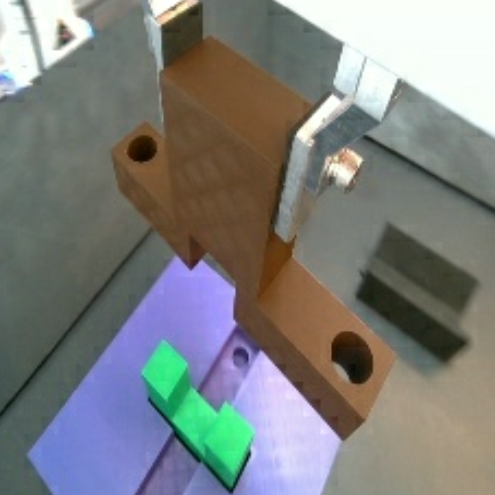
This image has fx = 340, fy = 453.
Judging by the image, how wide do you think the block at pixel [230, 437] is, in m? 0.033 metres
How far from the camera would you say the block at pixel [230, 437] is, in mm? 273 millimetres
